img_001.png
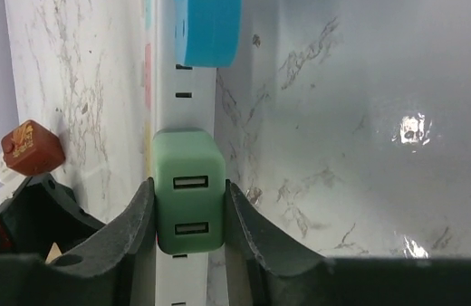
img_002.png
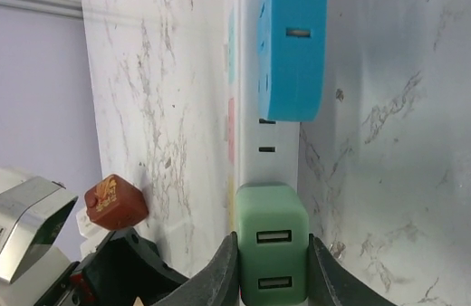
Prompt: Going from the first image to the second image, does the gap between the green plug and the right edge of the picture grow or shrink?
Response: shrink

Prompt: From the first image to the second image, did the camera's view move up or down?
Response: up

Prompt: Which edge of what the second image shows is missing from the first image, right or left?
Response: left

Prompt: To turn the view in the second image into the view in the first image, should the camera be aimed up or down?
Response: down

